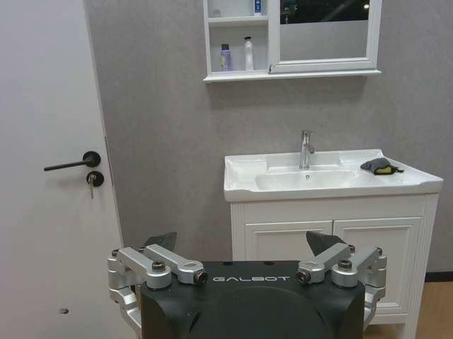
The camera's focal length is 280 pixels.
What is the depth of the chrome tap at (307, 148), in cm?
140.0
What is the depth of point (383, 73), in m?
1.347
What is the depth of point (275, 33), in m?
1.196
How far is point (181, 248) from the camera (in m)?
1.599
